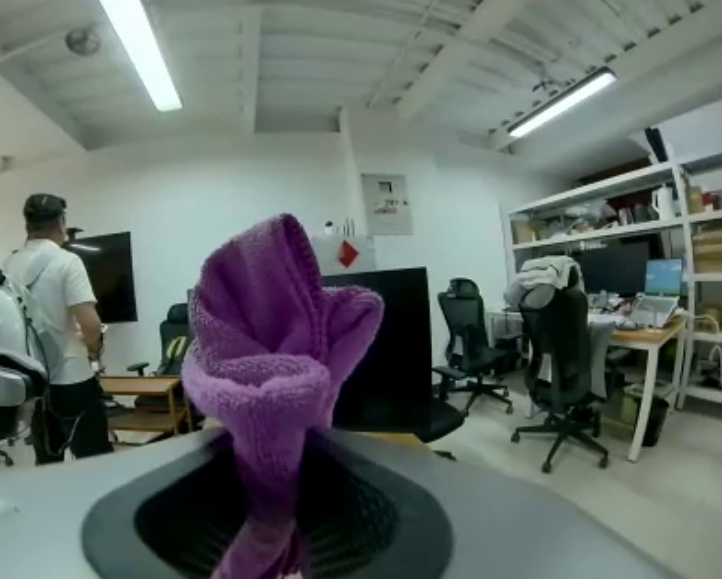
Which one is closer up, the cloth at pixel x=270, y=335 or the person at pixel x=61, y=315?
The cloth is nearer.
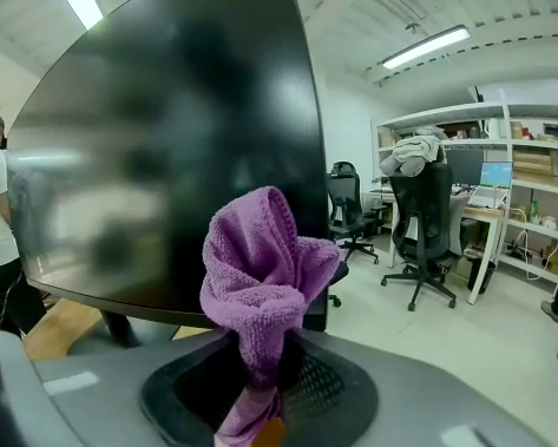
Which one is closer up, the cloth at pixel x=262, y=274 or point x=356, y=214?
The cloth at pixel x=262, y=274 is nearer.
